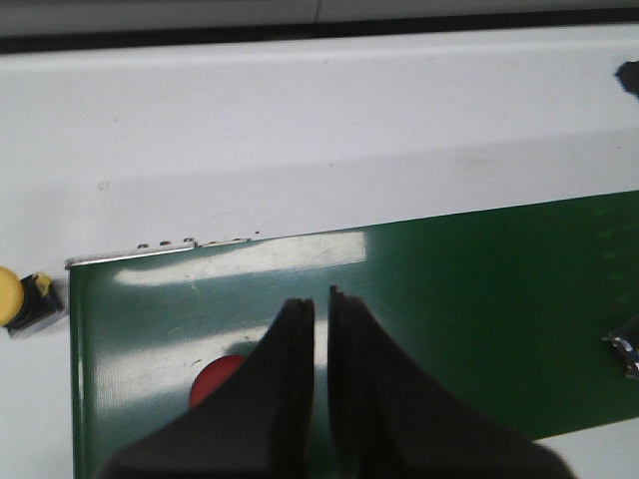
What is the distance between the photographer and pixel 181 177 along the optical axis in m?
0.389

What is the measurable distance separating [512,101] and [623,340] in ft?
0.722

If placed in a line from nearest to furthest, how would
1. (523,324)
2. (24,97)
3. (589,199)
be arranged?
(523,324) < (589,199) < (24,97)

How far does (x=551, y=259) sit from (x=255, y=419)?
0.309 meters

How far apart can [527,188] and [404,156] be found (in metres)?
0.107

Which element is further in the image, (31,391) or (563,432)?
(31,391)

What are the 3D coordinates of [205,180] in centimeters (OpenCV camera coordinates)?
(-9.2, -3.0, 39.1)

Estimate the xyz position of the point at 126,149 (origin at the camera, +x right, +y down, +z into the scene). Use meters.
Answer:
(-0.154, -0.054, 0.391)

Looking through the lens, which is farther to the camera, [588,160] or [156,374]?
[588,160]

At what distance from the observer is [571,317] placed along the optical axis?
319 mm

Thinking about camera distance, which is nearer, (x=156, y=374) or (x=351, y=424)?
(x=351, y=424)

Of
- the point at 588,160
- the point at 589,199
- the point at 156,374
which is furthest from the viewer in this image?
the point at 588,160

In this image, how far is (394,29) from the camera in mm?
445

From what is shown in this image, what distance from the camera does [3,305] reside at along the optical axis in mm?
287

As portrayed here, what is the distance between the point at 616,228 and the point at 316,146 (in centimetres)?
22.8

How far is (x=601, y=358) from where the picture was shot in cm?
31.4

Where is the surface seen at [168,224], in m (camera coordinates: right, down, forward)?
(-0.117, 0.005, 0.379)

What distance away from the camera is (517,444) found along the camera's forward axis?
60mm

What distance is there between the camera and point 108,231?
1.223 ft

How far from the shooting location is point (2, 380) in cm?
34.2

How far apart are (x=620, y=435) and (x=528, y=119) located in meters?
0.263

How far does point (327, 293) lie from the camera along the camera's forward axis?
30.9 cm

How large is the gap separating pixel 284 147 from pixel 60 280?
0.196m
